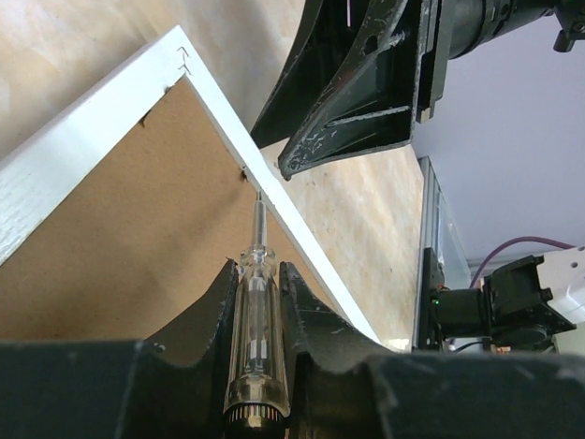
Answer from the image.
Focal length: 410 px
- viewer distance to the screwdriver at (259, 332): 10.4 cm.
